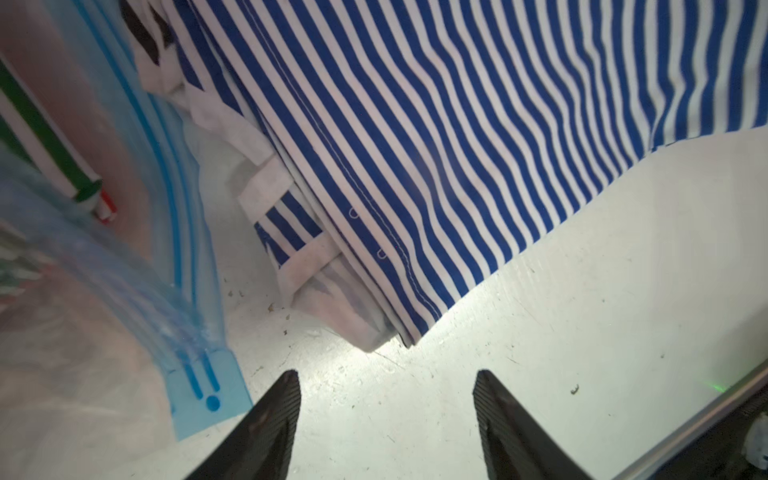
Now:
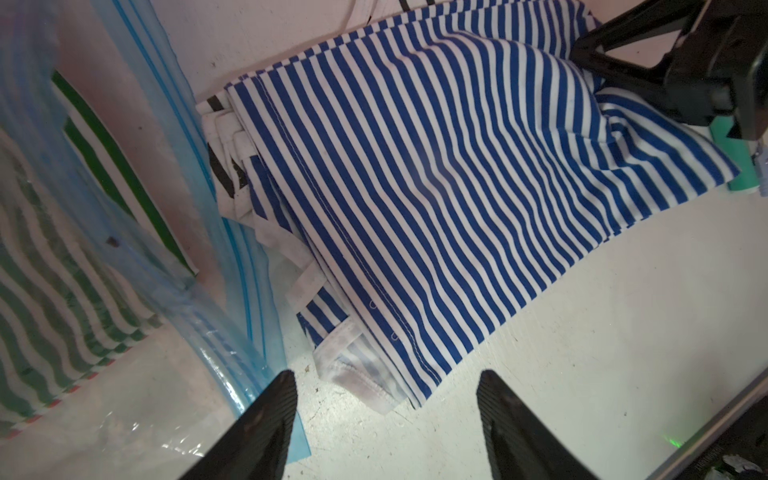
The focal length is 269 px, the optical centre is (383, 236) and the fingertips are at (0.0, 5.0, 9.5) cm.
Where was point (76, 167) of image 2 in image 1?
out of view
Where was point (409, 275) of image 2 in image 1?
[404, 178]
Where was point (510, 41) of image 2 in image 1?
out of view
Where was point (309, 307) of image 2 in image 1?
[269, 216]
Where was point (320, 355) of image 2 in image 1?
[286, 277]
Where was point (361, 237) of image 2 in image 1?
[338, 124]
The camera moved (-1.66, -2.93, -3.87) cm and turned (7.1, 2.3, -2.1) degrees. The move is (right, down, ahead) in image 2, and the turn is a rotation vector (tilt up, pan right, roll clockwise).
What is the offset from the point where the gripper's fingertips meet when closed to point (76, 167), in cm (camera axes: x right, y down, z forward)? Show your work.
In image 1: out of view, so can't triangulate
Depth ≈ 10.4 cm
Right of the camera ≈ -11.9 cm
Down from the camera ≈ -2.5 cm
Offset = (right, down, depth) - fingertips = (-11.9, -2.5, 10.4) - (0.0, 5.0, 9.5) = (-11.9, -7.5, 0.9) cm
Is that point where the fingertips would close? no
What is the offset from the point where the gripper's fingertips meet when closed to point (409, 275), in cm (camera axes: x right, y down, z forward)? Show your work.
In image 1: (404, 178)
Lens distortion: small, but non-square pixels can throw off triangulation
Depth ≈ 16.2 cm
Right of the camera ≈ 1.5 cm
Down from the camera ≈ 2.2 cm
Offset = (right, down, depth) - fingertips = (1.5, 2.2, 16.2) - (0.0, 5.0, 9.5) = (1.5, -2.8, 6.7) cm
Is that point where the fingertips would close? no
